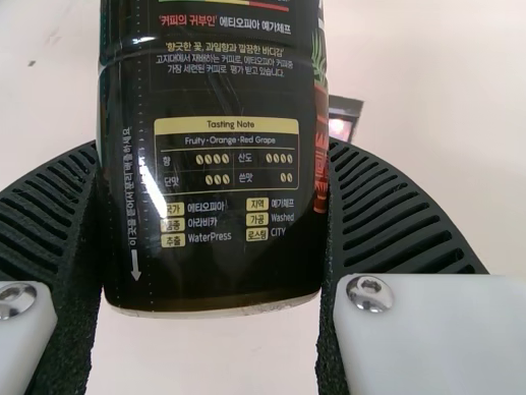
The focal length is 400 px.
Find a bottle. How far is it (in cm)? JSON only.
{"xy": [215, 95], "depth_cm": 8.6}
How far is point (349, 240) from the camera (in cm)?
8.2
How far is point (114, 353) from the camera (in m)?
0.22
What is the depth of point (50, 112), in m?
0.33
